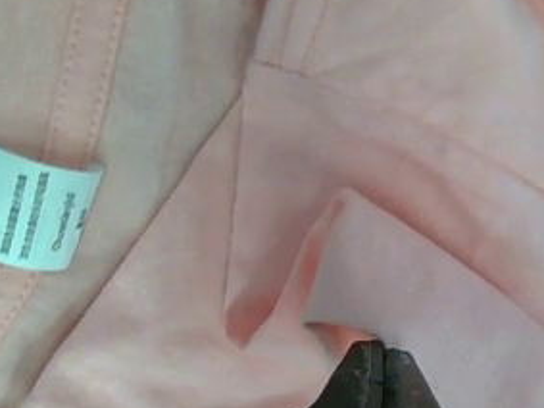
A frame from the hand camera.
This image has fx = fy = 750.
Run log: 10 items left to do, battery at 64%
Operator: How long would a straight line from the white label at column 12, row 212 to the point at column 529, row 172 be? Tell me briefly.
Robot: Roughly 12.3cm.
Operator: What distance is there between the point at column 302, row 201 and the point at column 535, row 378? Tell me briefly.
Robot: Close to 8.6cm.
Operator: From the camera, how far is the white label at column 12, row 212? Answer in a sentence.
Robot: I'd estimate 17.3cm.
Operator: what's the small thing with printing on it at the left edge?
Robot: a white label
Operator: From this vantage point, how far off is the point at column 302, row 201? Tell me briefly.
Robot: About 18.9cm from the camera.
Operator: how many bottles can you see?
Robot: none
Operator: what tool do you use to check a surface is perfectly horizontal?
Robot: a spirit level
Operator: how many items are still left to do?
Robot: There are 10 items left to do.
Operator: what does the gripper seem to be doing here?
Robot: handling or folding pink fabric
